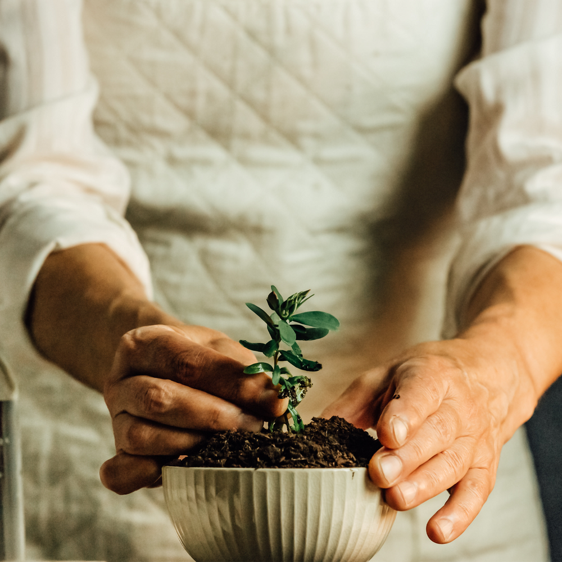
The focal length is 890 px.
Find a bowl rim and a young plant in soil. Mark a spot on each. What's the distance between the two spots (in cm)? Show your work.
Bowl rim: pixel (270, 469), depth ≈ 47.1 cm
Young plant in soil: pixel (297, 435), depth ≈ 50.6 cm
Difference in the image plane ≈ 1.9 cm
Depth difference = 50.6 − 47.1 = 3.5 cm
Distance = √(difference in the image plane² + depth difference²) = √(1.9² + 3.5²) = 4.0 cm
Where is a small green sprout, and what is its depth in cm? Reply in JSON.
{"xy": [289, 354], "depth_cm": 51.2}
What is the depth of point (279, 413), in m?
0.532
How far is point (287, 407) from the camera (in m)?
0.537
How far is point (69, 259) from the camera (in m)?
0.754
